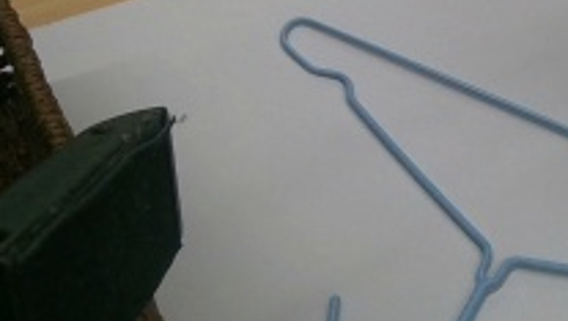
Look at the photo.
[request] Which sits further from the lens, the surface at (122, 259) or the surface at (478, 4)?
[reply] the surface at (478, 4)
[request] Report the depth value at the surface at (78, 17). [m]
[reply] 0.428 metres
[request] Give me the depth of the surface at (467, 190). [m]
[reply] 0.303 metres
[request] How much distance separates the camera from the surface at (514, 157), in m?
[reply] 0.316 metres
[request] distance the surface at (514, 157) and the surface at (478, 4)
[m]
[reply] 0.154 metres
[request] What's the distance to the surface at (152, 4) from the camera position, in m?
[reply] 0.435 metres
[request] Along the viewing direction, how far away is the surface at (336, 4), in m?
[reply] 0.425 metres
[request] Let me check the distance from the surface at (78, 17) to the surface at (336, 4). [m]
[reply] 0.177 metres
